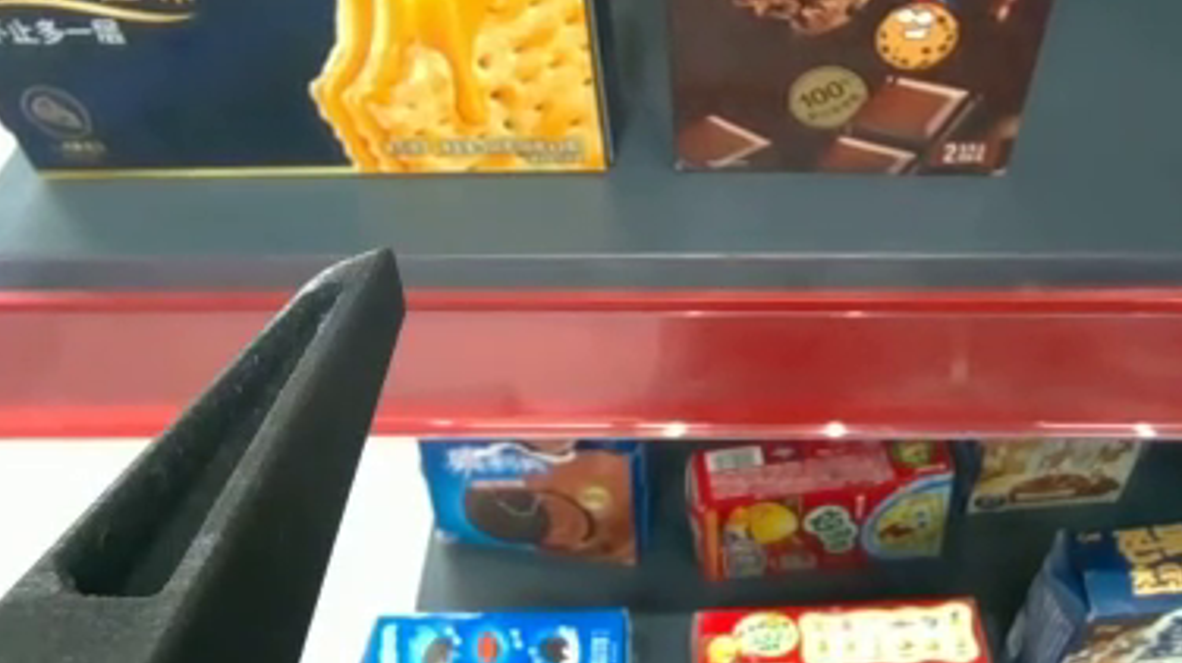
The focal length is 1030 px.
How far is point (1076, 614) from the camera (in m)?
0.49
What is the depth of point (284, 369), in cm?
10.4
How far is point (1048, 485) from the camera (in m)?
0.66
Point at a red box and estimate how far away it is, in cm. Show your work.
Pixel: (803, 504)
Opposite edges: (690, 512), (948, 505)
Span in pixels = √((948 − 690)² + (512 − 505)²) = 258 px
True span ≈ 15.4 cm
Distance = focal length × true span / span in pixels = 1030 × 15.4 / 258 = 61.5 cm
